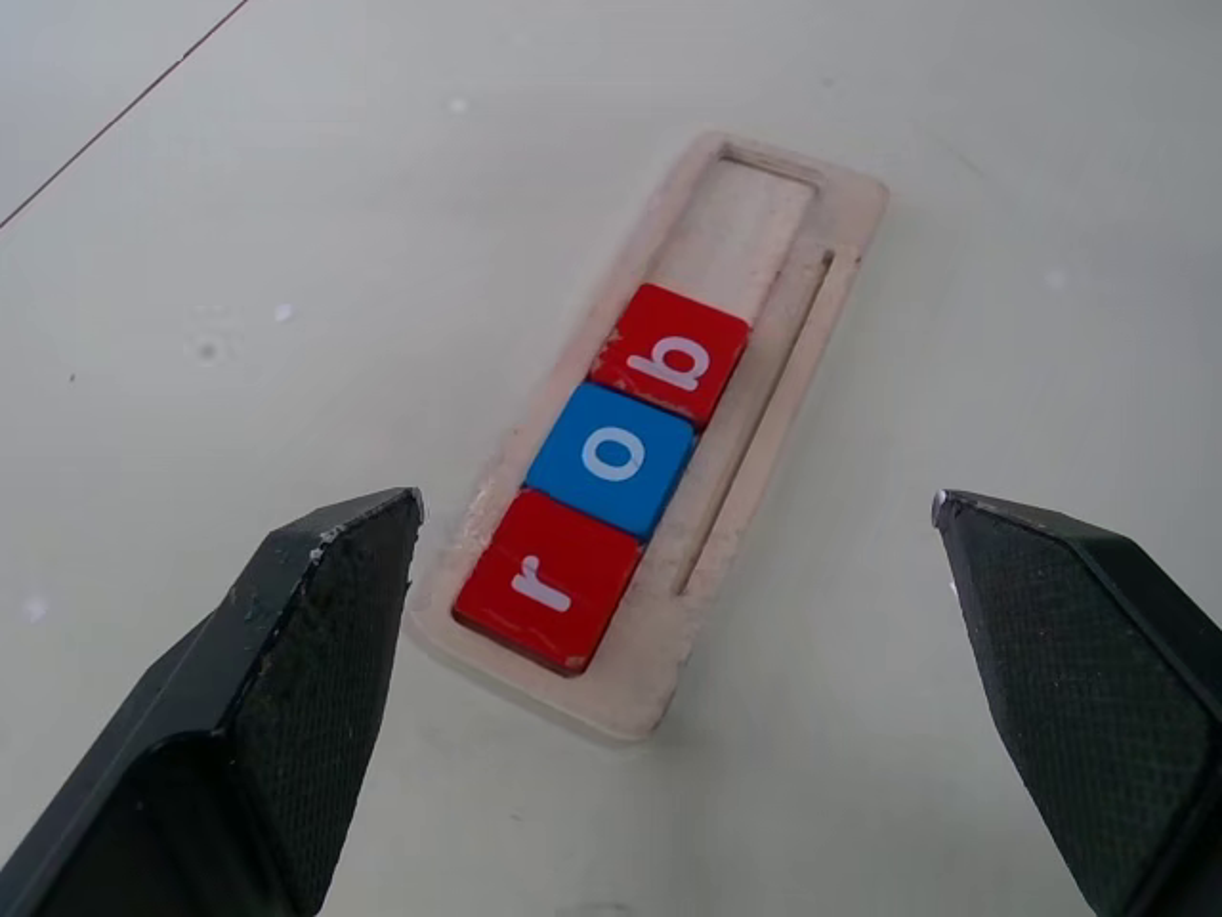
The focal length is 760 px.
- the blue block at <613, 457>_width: 3.2 centimeters
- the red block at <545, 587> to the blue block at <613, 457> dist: 3.4 centimeters
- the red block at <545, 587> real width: 3.1 centimeters
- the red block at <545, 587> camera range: 16.3 centimeters
